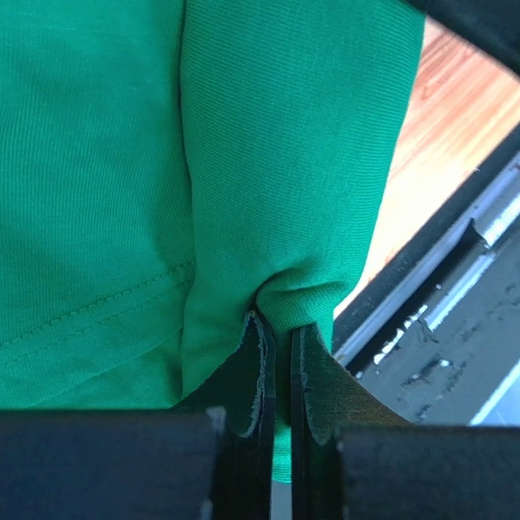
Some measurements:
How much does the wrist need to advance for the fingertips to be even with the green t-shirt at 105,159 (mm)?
About 21 millimeters.

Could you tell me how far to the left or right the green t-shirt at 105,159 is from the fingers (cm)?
I'd say 4.8 centimeters to the left.

